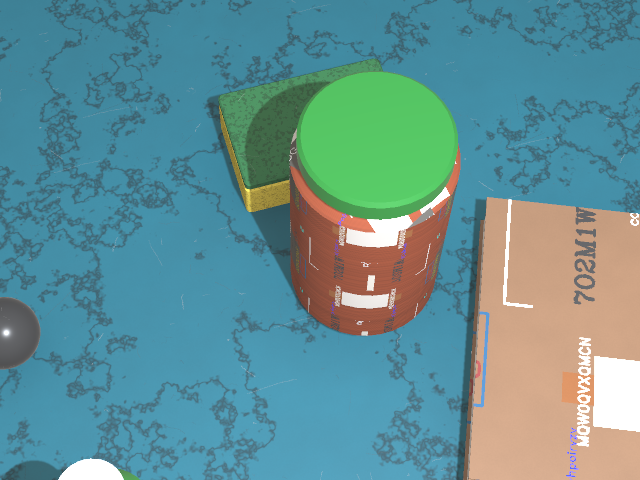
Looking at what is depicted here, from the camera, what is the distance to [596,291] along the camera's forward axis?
686 mm

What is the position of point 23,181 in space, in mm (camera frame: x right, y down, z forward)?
(-179, -35, 746)

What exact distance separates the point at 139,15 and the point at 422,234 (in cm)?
30.0

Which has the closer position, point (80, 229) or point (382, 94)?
point (382, 94)

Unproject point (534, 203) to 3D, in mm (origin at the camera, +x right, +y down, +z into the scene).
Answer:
(124, -21, 712)

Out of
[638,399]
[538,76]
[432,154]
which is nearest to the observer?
[432,154]

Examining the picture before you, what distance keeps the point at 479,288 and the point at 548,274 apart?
1.76 inches

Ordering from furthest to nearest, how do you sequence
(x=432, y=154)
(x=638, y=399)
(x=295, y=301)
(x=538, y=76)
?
(x=538, y=76), (x=295, y=301), (x=638, y=399), (x=432, y=154)

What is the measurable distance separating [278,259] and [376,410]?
4.27 inches

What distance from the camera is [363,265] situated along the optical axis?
2.026 ft

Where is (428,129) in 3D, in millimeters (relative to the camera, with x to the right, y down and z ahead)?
(52, -53, 590)

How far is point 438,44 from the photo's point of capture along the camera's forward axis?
2.618 feet

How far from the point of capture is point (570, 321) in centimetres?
67.8

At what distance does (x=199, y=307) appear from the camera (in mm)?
710

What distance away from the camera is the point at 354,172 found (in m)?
0.578

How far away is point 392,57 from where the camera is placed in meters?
0.793

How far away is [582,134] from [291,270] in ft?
0.683

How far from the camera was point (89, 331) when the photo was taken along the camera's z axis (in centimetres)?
70.2

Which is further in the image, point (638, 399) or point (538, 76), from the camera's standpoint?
point (538, 76)

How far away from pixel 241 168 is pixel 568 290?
0.198m

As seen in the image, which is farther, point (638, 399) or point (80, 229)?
point (80, 229)

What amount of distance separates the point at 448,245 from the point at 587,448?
15.1 cm

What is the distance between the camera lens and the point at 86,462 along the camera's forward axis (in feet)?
1.727
